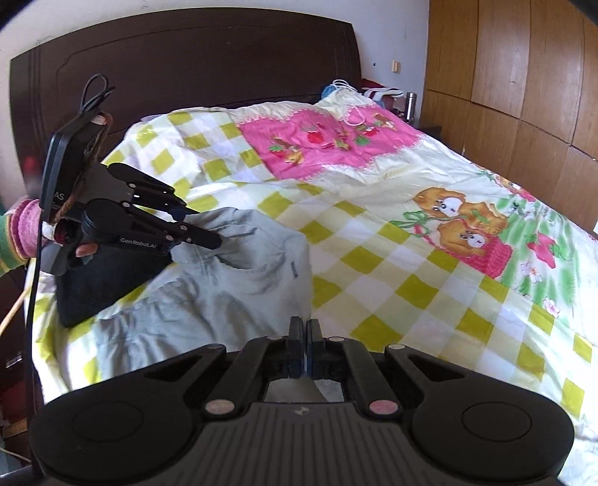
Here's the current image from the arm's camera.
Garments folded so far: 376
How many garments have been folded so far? 376 garments
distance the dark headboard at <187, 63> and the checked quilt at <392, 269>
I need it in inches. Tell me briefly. From the dark headboard at <187, 63> to the checked quilt at <392, 269> it is 36.4 in.
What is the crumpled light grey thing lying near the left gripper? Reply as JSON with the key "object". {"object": "a piece of clothing"}
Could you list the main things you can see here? A bed with a patterned cover, a headboard, some crumpled clothing, two black grippers, part of a person's hand and sleeve, and wood panelling.
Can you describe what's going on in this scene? Someone at the left is holding a black gripper over a grey piece of clothing on a bed. The bed has a bright cover with checks, flowers and cartoon bears, and a second black gripper fills the bottom of the view. Behind it are a pale wall and wooden panels.
